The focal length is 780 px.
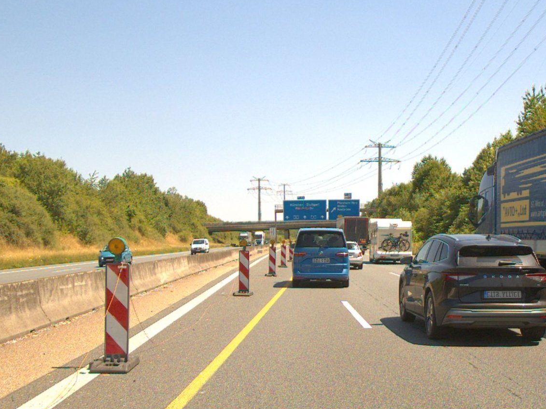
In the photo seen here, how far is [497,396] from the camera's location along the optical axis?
7563 millimetres

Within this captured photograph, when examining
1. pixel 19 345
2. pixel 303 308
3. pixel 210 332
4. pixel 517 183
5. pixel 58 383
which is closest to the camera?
pixel 58 383

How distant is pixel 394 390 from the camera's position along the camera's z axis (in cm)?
794

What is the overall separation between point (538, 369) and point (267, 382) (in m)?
3.37

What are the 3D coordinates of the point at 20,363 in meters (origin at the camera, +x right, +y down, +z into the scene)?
(-3.09, 1.86, 9.76)

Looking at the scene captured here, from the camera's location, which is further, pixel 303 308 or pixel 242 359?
pixel 303 308

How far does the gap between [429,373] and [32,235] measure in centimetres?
7535

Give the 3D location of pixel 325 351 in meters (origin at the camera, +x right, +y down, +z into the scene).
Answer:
(0.73, 1.95, 10.74)

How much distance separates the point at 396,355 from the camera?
1030cm

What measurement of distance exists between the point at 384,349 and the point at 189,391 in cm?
389

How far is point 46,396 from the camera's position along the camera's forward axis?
7.69m

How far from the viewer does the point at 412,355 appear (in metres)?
10.2

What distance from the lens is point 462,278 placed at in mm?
11080

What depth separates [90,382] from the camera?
28.9ft

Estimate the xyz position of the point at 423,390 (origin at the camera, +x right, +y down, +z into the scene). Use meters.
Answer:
(1.54, 1.83, 7.85)

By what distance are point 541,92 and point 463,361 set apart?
214ft

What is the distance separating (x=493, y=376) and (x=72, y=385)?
15.1 ft

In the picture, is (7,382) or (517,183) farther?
(517,183)

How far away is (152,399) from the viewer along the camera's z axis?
7477 millimetres

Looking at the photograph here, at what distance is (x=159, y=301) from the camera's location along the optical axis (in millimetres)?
19499

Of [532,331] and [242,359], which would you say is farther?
[532,331]

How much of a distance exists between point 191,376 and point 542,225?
38.3ft

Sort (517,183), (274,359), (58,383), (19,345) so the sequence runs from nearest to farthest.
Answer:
(58,383)
(274,359)
(19,345)
(517,183)
